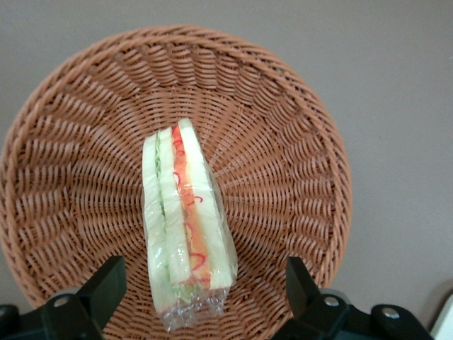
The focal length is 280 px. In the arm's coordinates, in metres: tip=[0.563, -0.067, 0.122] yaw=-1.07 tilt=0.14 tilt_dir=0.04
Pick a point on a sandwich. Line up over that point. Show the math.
Sandwich: pixel (186, 224)
Where the gripper would land: (208, 261)
Gap right in the picture ≈ -0.013 m
Gap up in the picture ≈ 0.020 m
Picture right, in the arm's axes = (cos(yaw), sin(yaw)) = (cos(-1.07), sin(-1.07)) = (0.480, -0.877)
Picture up, in the arm's axes = (-sin(yaw), cos(yaw)) = (0.877, 0.480)
Move = gap right × picture right + gap up × picture up = -0.013 × (0.480, -0.877) + 0.020 × (0.877, 0.480) = (0.011, 0.021) m
Target = tip + move = (0.563, -0.067) + (0.011, 0.021) = (0.574, -0.046) m
Distance to move = √(0.011² + 0.021²) = 0.024 m
Lined up to begin with (within 0.02 m)? 0.024 ≥ 0.02, so no
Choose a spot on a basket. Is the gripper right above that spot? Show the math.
Basket: pixel (284, 156)
Where the gripper would land: (208, 261)
Gap right in the picture ≈ 0.075 m
Gap up in the picture ≈ 0.064 m
Picture right, in the arm's axes = (cos(yaw), sin(yaw)) = (cos(-1.07), sin(-1.07)) = (0.480, -0.877)
Picture up, in the arm's axes = (-sin(yaw), cos(yaw)) = (0.877, 0.480)
Move = gap right × picture right + gap up × picture up = 0.075 × (0.480, -0.877) + 0.064 × (0.877, 0.480) = (0.092, -0.035) m
Target = tip + move = (0.563, -0.067) + (0.092, -0.035) = (0.655, -0.102) m
Distance to move = √(0.092² + (-0.035)²) = 0.098 m
Lined up (within 0.02 m)? 0.098 ≥ 0.02, so no
